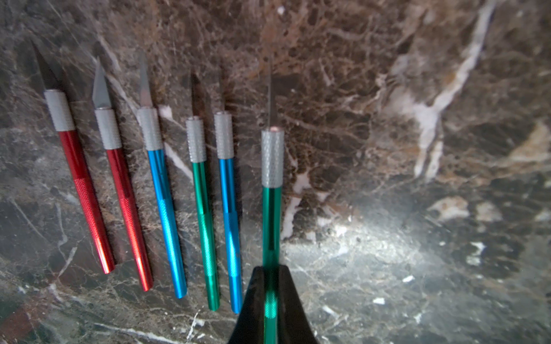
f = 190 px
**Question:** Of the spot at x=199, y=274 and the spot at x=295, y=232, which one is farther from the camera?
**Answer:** spot at x=199, y=274

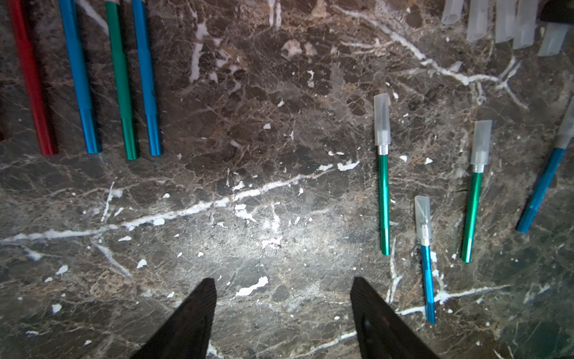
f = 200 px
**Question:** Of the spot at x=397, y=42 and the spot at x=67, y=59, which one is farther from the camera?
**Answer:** spot at x=397, y=42

